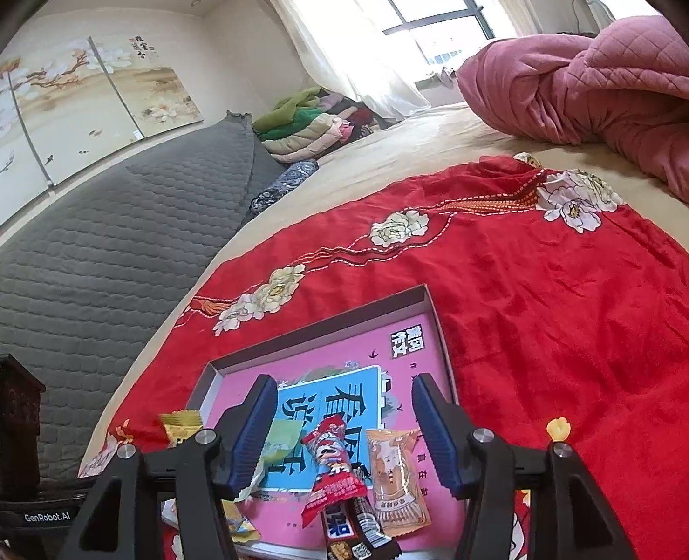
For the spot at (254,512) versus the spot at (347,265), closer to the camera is the spot at (254,512).
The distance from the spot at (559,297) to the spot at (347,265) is 11.1 inches.
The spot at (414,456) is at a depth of 6.3 inches.
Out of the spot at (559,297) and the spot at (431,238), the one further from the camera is the spot at (431,238).
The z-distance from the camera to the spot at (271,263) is 22.6 inches.
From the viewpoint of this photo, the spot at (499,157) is 14.4 inches away.
